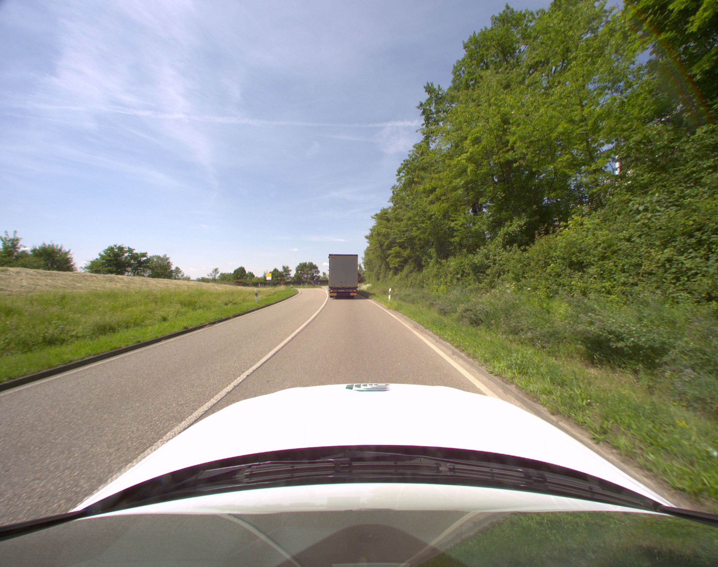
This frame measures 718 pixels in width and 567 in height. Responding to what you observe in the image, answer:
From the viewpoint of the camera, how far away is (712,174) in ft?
16.7

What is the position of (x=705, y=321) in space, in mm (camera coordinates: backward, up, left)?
(-3859, -555, -4900)

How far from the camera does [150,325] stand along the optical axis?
8.69 meters

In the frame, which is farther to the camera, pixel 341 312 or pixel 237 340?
pixel 341 312

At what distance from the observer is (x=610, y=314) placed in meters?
4.47

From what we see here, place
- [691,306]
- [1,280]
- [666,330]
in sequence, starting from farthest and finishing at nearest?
1. [1,280]
2. [691,306]
3. [666,330]

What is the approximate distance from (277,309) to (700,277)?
51.5 feet

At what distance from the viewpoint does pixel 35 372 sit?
4.70m

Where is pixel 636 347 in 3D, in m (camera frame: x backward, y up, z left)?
(-3.95, -0.94, -4.01)

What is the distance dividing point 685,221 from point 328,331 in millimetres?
8325

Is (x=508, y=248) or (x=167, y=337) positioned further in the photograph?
(x=508, y=248)

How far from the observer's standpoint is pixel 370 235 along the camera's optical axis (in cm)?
4597

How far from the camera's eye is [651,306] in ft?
15.8

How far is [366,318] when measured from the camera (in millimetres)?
11399

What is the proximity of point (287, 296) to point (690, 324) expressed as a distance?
26.2m

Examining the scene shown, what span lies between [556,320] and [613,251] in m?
2.50

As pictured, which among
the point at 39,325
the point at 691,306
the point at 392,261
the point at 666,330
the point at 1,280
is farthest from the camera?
the point at 392,261

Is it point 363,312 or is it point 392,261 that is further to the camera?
point 392,261

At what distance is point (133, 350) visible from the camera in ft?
21.8

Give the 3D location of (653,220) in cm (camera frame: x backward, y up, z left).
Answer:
(-566, 128, -611)

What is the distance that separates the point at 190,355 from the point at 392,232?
1205 inches

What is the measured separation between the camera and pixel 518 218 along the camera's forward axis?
11.2 meters

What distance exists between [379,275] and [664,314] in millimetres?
39058
